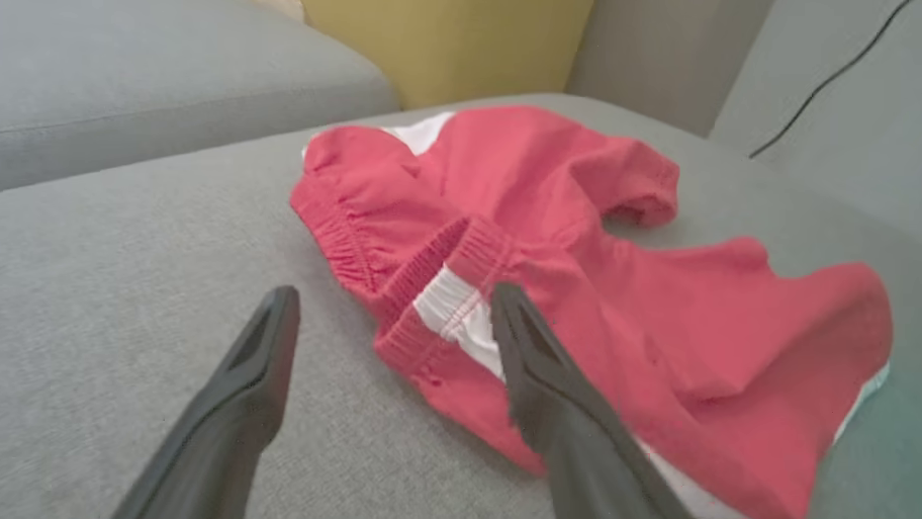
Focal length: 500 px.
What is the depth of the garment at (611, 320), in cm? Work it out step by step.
Real size: about 27.3 cm
Endpoints: (306, 152), (831, 442)
Size in pixels = sqrt((831 - 306)^2 + (442 - 152)^2) = 600 px
Distance = focal length * real size / size in pixels = 500 * 27.3 / 600 = 22.8 cm
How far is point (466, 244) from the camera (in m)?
0.168
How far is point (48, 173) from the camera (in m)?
0.469
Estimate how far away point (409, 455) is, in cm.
17.6
